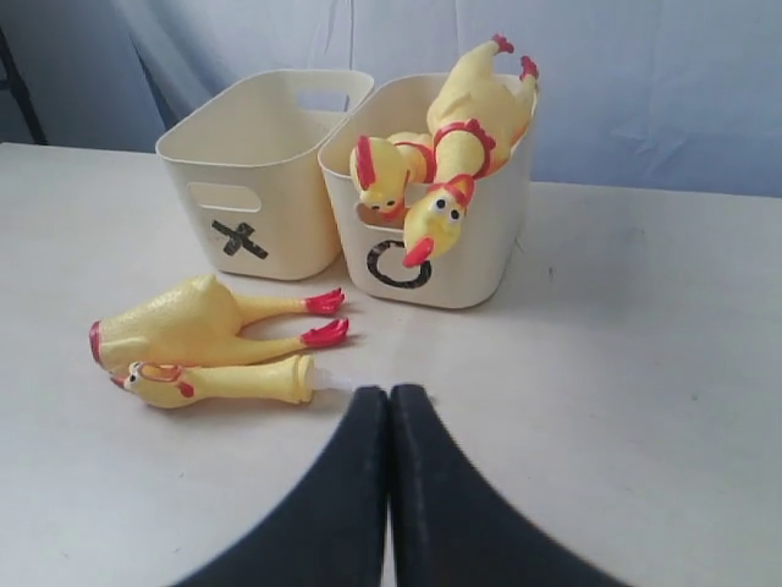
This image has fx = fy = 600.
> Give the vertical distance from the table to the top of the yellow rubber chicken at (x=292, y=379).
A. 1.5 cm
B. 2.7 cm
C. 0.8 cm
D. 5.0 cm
D.
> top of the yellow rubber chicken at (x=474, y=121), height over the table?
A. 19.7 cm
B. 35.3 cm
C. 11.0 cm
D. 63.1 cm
A.
